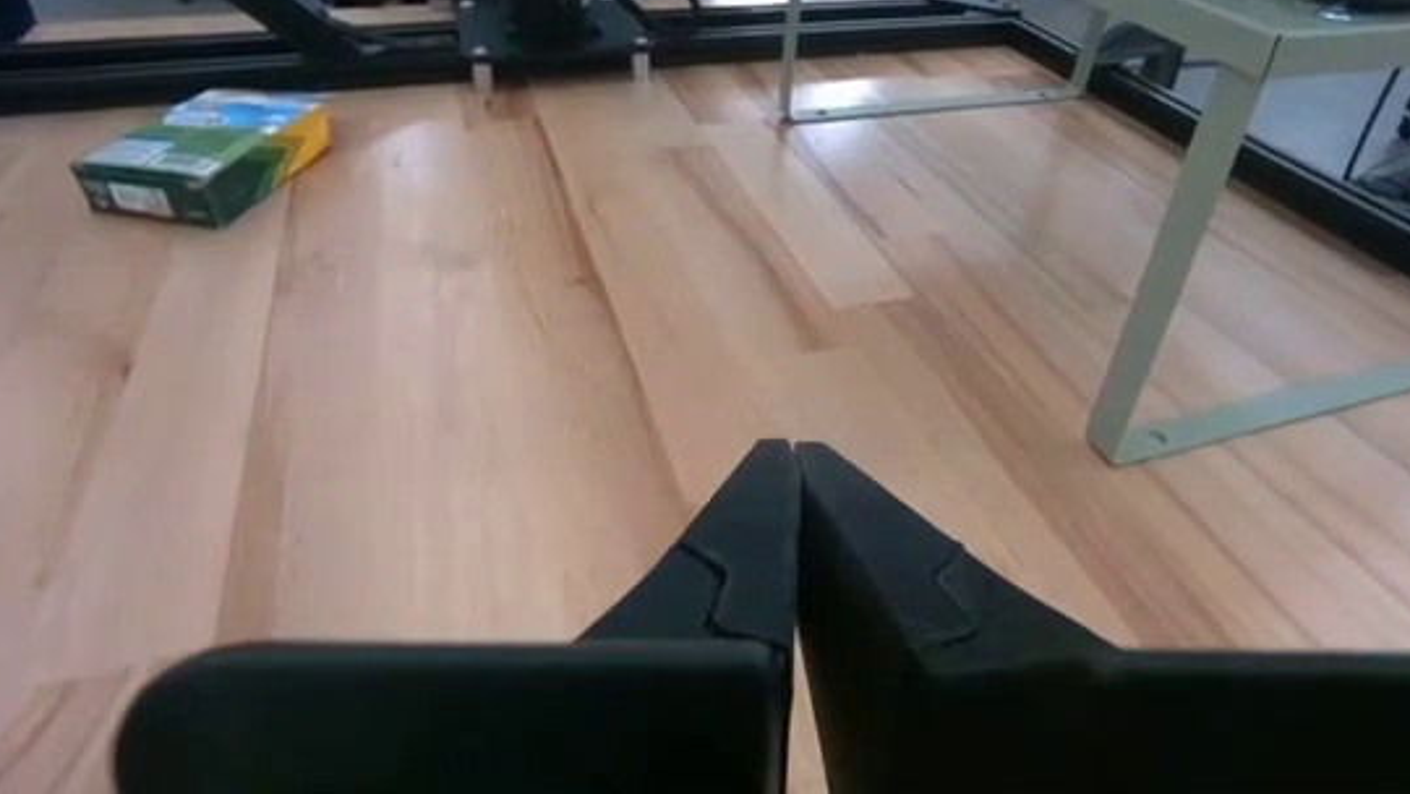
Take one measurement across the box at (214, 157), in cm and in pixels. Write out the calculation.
Actual size: about 11.3 cm
Endpoints: (112, 213), (316, 102)
Size in pixels = sqrt((316 - 112)^2 + (213 - 102)^2) = 232 px
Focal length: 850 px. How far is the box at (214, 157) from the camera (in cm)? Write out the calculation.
Depth = focal length * actual size / size in pixels = 850 * 11.3 / 232 = 41.4 cm
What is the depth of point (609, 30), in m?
0.585
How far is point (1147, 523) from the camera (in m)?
0.279
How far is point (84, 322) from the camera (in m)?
0.339
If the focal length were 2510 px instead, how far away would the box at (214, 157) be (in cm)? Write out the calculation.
Depth = focal length * actual size / size in pixels = 2510 * 11.3 / 232 = 122.3 cm
